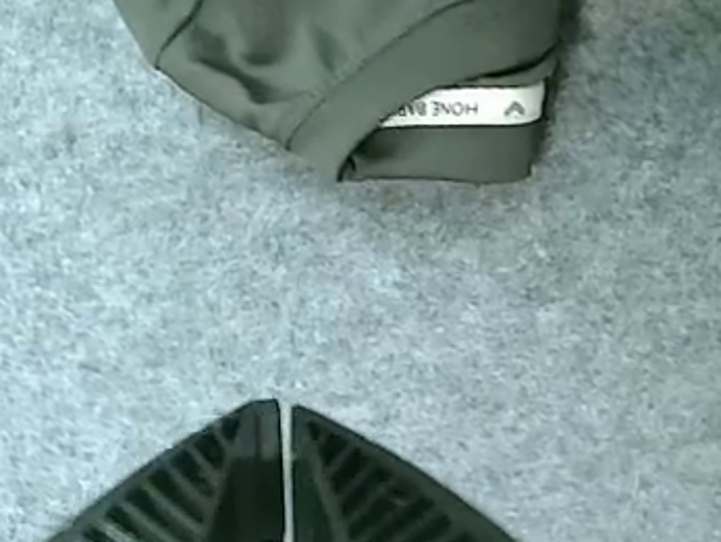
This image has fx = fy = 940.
[request] Find out if pixel (568, 397) is farther than 13 centimeters from the camera
[reply] yes
[request] At what distance from the camera does pixel (212, 509) appear?
[reply] about 10.8 centimeters
[request] At what distance from the camera does pixel (599, 17) appear?
[reply] about 26.4 centimeters
